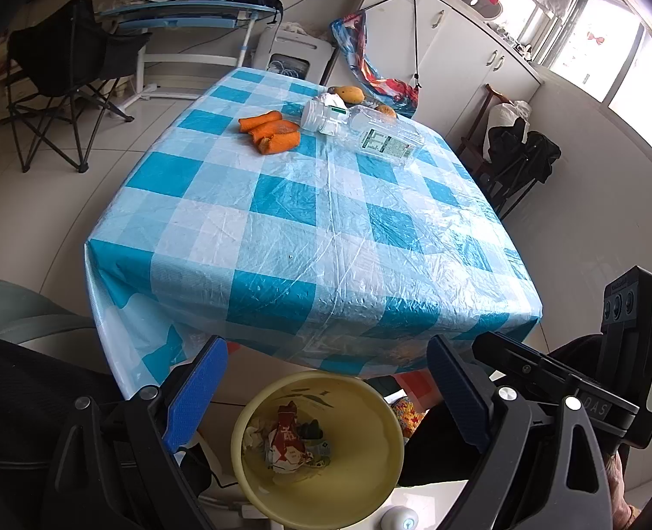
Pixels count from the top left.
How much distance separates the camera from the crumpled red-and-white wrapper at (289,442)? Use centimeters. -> 37.6 cm
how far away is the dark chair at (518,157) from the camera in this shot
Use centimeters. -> 92.6 cm
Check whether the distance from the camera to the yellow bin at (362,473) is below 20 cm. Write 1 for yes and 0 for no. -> 0
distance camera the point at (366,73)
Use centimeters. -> 102.5 cm
